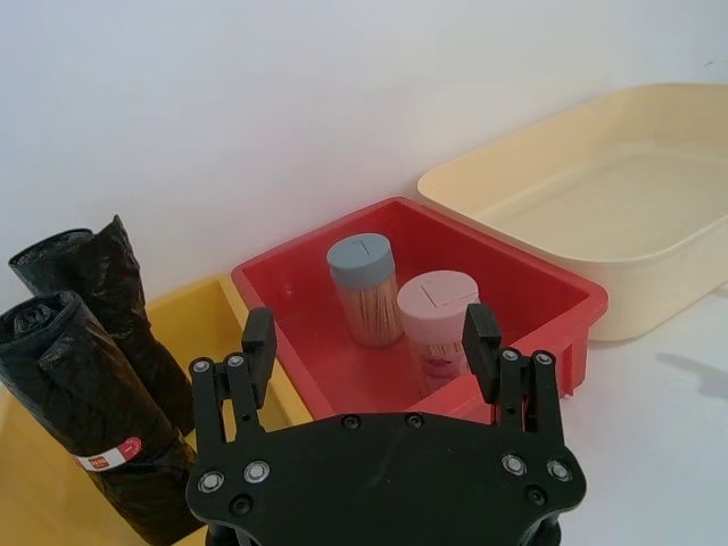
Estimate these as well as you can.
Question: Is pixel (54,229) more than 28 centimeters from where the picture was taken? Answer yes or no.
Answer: yes

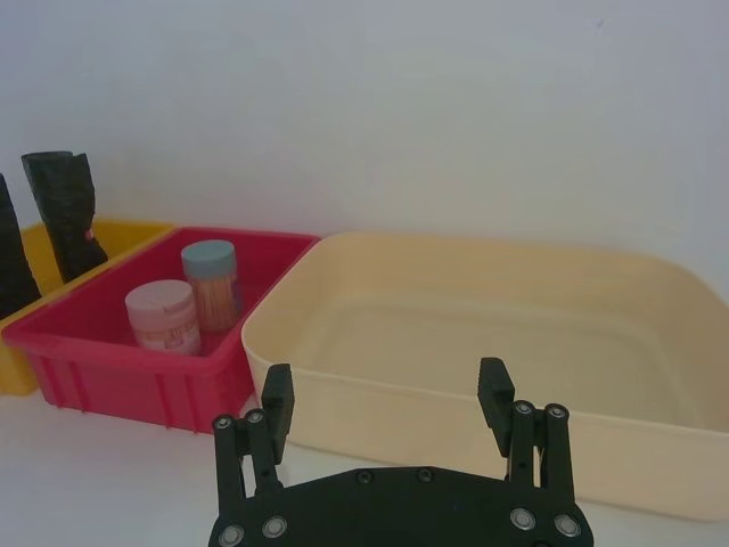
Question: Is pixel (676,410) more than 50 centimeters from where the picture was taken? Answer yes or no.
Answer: no

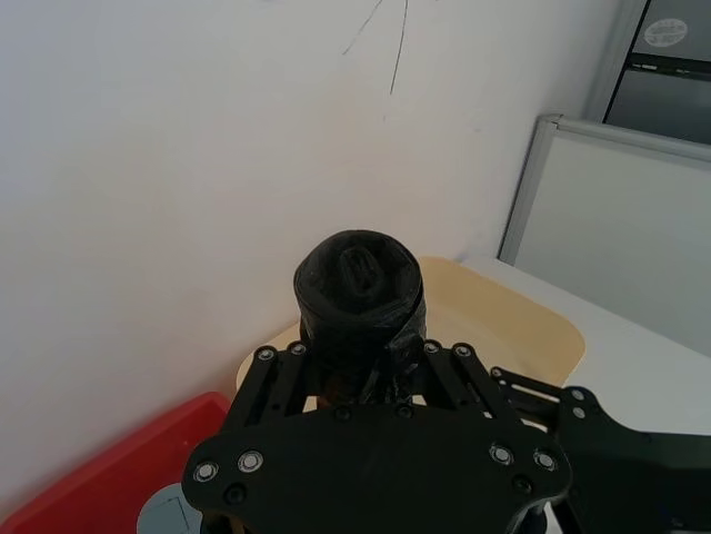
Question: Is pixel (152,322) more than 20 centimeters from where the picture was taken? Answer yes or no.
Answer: yes

